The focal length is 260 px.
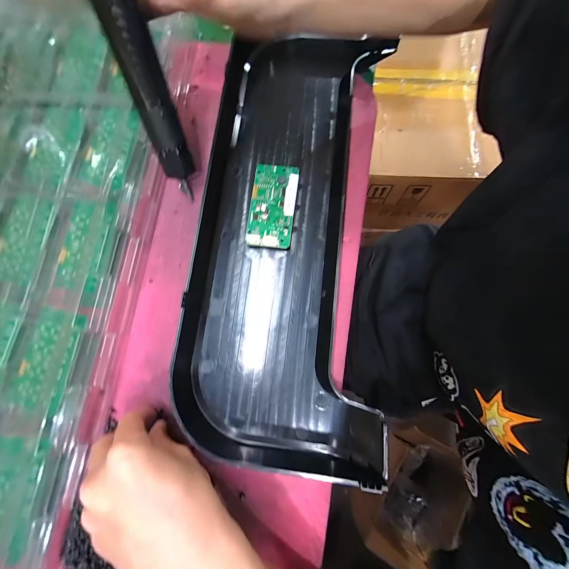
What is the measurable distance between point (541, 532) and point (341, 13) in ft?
1.40

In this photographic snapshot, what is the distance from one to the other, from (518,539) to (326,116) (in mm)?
427

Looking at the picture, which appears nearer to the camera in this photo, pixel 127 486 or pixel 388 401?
pixel 127 486

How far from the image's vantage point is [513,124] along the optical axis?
255mm

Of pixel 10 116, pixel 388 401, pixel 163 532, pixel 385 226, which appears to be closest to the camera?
pixel 163 532

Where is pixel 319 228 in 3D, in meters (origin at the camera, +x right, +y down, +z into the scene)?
(0.038, -0.061, 0.280)

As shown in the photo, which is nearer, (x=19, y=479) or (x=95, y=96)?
(x=19, y=479)

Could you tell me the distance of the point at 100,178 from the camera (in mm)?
285

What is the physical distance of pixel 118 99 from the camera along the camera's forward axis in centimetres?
28.7

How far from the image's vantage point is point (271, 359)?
0.26 m

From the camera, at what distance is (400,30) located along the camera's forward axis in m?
0.25

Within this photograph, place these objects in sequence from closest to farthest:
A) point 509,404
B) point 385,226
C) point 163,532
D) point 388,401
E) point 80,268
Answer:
point 163,532
point 509,404
point 80,268
point 388,401
point 385,226

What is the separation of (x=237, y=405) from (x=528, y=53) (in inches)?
15.97

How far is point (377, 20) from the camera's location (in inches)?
9.03

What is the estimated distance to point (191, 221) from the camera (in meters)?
0.29

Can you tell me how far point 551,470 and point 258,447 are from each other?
0.23 meters

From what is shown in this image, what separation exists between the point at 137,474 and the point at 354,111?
403mm

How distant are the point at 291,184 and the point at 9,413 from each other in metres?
0.35

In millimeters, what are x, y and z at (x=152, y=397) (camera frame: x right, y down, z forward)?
(-132, 114, 257)

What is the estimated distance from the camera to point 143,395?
25.8cm

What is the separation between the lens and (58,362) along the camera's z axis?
0.805ft

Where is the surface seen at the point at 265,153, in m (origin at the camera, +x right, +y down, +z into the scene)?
(-0.022, -0.152, 0.299)

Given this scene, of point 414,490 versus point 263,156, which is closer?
point 263,156
